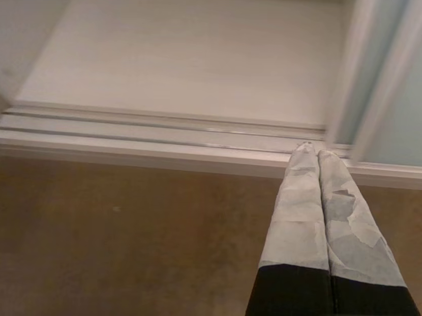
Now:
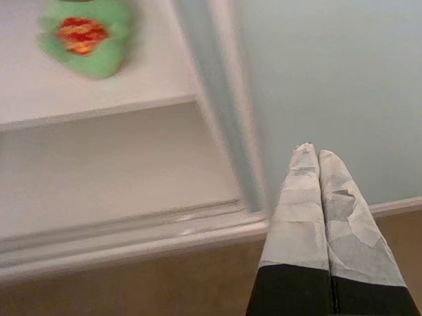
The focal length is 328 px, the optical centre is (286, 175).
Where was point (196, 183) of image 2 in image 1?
[273, 96]
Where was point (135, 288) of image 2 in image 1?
[175, 198]
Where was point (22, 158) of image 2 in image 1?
[85, 27]
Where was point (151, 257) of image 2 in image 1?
[201, 167]
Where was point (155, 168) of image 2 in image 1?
[228, 71]
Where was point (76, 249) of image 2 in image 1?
[121, 134]
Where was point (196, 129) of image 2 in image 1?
[283, 41]
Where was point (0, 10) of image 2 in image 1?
out of view
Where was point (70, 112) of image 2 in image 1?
out of view
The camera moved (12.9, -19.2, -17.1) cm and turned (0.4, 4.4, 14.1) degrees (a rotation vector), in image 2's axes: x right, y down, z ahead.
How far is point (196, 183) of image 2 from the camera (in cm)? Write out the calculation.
Match in image 1: (273, 96)
Lens distortion: small
With the camera's turn undone = (273, 96) rotated by (-0.4, -4.4, -14.1) degrees = (229, 106)
Parallax in y = 106 - 183 = -77 px
Pixels from centre = 106 - 175 = -69 px
Depth = (focal length * move down - pixels from centre * move ahead) / parallax = (328 * (-19.2) - (-69) * (-17.1)) / (-77) = (-6297.6 - 1179.9) / (-77) = -7477.5 / (-77) = 97.1 cm
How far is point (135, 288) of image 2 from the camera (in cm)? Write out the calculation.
Match in image 1: (175, 198)
Lens distortion: small
With the camera's turn undone = (175, 198) rotated by (-0.4, -4.4, -14.1) degrees = (156, 231)
Parallax in y = 231 - 288 = -57 px
Pixels from centre = 231 - 175 = 56 px
Depth = (focal length * move down - pixels from centre * move ahead) / parallax = (328 * (-19.2) - 56 * (-17.1)) / (-57) = (-6297.6 - (-957.6)) / (-57) = -5340 / (-57) = 93.7 cm
